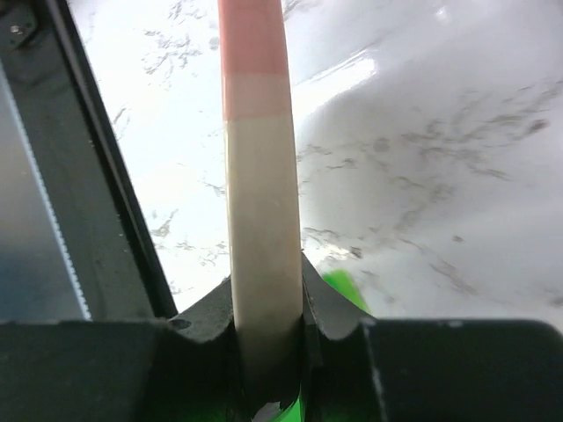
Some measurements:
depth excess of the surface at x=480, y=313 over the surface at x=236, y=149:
18.9 cm
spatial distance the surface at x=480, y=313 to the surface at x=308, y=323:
25.1 cm
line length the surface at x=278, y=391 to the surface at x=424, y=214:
23.3 cm
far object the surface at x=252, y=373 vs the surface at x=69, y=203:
the surface at x=69, y=203
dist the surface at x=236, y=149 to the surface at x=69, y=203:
46.3 cm
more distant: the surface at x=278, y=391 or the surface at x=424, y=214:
the surface at x=424, y=214
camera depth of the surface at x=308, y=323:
7.5 cm
